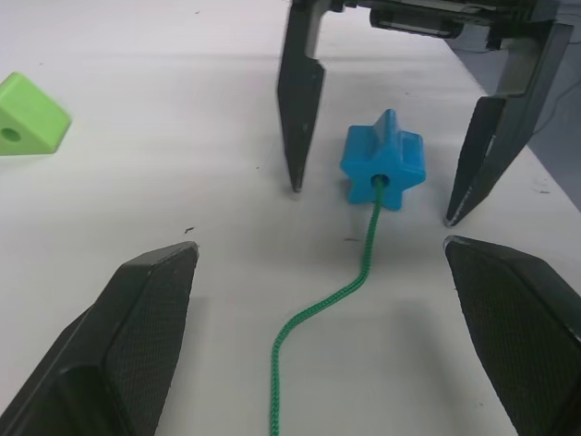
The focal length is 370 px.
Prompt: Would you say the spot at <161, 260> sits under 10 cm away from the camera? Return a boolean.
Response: True

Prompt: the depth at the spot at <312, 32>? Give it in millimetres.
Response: 135 mm.

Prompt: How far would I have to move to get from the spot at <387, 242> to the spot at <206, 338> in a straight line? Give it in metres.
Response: 0.07 m.

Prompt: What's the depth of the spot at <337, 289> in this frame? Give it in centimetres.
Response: 13 cm.

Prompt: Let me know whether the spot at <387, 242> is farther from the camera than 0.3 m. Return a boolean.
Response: False

